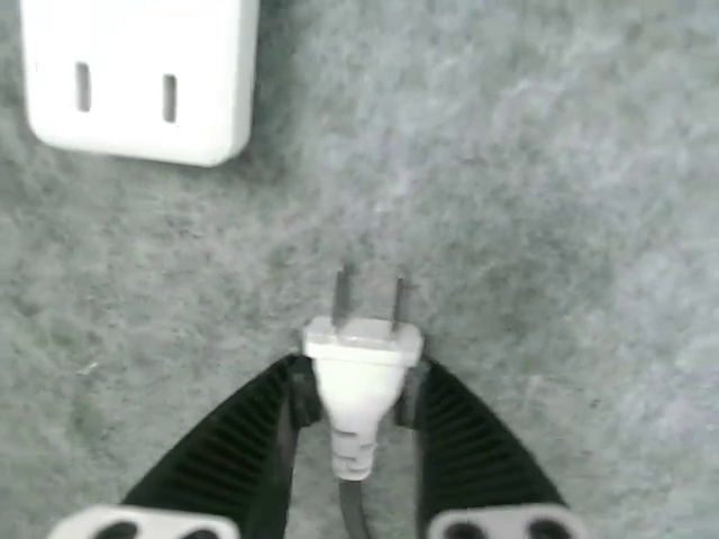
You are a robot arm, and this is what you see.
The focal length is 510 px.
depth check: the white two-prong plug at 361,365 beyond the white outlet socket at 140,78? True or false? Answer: True.
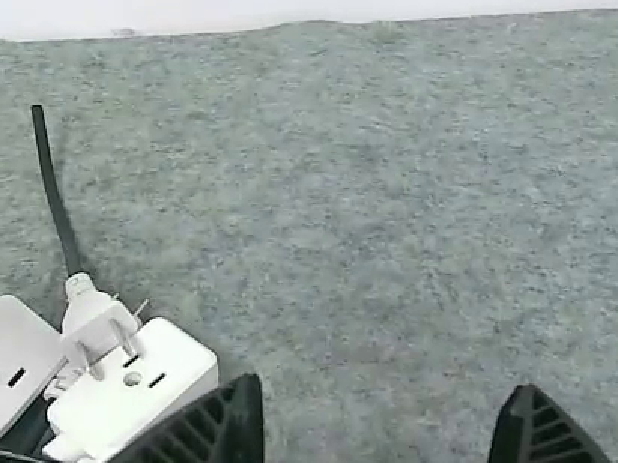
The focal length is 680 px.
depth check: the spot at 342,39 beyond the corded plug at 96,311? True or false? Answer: True.
